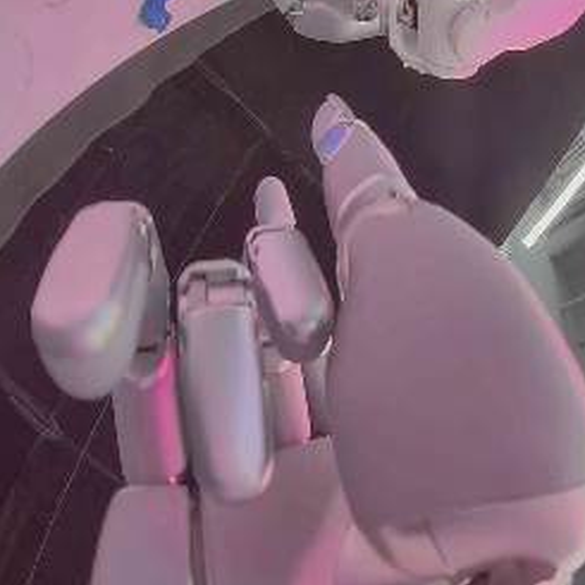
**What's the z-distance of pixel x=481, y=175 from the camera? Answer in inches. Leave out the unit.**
41.0

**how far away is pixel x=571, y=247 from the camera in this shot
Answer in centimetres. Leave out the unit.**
220.6

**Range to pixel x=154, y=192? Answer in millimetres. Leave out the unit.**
807

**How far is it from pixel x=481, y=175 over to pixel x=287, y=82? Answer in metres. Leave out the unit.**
0.770

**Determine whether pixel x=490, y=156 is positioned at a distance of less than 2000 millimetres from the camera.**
Yes

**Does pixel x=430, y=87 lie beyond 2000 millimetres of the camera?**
No

